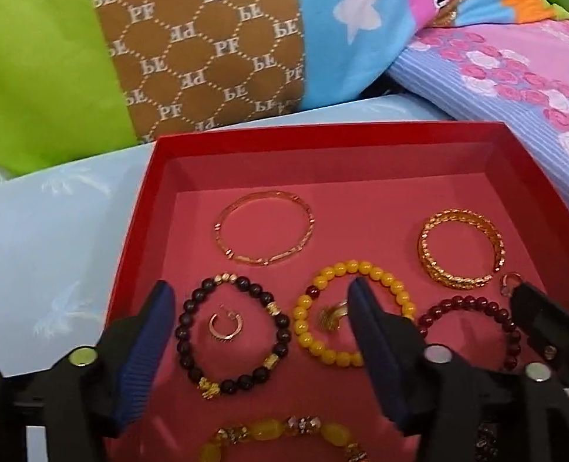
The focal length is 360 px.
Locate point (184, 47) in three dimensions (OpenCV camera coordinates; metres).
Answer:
(-0.067, -0.124, 0.215)

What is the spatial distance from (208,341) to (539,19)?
24.54 inches

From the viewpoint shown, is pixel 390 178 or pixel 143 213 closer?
pixel 143 213

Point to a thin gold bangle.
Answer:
[263,227]

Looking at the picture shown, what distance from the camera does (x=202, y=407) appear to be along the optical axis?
0.503ft

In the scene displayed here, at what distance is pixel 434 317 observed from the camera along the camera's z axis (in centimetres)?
17.8

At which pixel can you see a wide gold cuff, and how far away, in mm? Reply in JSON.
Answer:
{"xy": [461, 248], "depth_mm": 207}

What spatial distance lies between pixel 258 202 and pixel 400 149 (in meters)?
0.100

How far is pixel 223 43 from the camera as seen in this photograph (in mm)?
222

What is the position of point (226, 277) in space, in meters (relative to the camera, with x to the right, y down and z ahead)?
(-0.031, 0.026, 0.194)

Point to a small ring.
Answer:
[225,326]

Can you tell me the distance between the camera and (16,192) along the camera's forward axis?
0.708 feet

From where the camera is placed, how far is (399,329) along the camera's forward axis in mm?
91

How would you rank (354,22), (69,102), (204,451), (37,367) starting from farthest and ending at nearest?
(354,22), (69,102), (37,367), (204,451)

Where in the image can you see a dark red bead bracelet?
[472,326]

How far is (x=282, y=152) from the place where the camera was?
22.2cm

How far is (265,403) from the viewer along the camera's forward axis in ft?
0.512

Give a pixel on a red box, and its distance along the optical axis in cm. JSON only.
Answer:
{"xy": [164, 155], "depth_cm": 21.2}

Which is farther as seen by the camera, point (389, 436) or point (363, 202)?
point (363, 202)

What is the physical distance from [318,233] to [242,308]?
2.58 inches

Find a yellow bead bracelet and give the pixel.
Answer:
(326,272)

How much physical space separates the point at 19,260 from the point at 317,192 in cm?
21.5

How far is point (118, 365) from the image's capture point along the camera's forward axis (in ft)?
0.248
